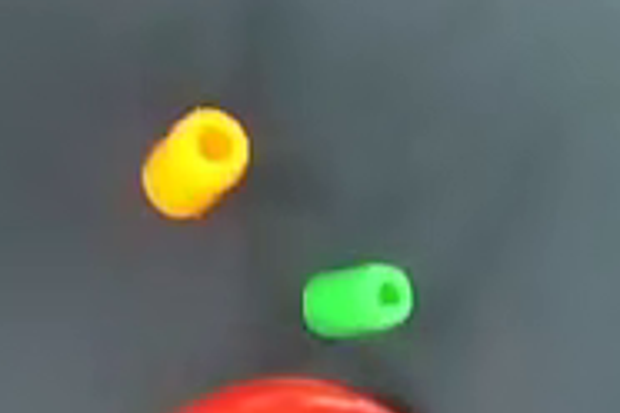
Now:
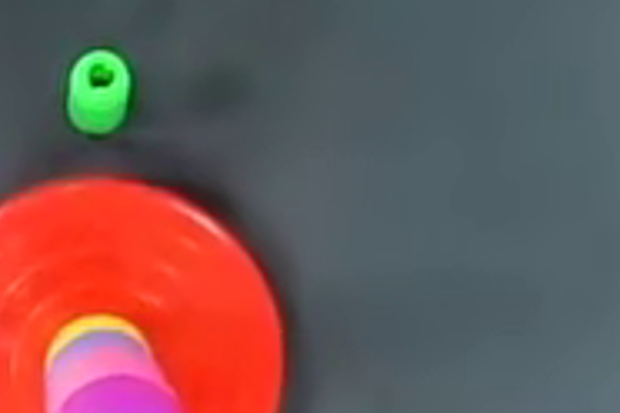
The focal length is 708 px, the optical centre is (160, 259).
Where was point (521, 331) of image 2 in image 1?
out of view
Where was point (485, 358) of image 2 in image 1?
out of view
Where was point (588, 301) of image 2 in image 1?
out of view
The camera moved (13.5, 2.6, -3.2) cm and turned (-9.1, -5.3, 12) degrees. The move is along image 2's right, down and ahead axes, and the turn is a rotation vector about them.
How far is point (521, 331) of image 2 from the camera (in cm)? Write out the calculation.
Match in image 1: out of view, so can't triangulate
Estimated depth ≈ 36.2 cm
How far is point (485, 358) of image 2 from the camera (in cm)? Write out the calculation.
Match in image 1: out of view, so can't triangulate
Estimated depth ≈ 35.9 cm
